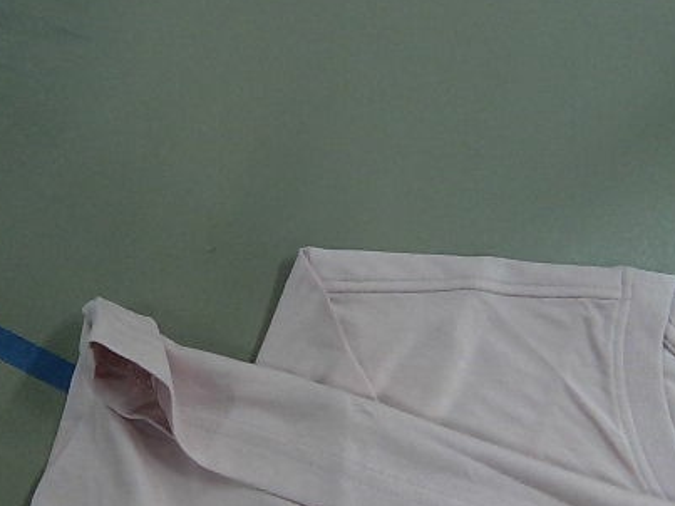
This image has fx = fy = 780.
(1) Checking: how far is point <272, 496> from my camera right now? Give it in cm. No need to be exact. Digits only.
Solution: 27
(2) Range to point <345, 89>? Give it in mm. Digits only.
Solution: 325
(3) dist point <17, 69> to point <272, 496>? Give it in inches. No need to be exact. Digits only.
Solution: 7
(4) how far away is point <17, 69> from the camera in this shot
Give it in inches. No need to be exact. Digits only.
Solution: 12
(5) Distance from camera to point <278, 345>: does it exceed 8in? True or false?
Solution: true
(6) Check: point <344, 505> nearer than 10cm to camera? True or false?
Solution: false
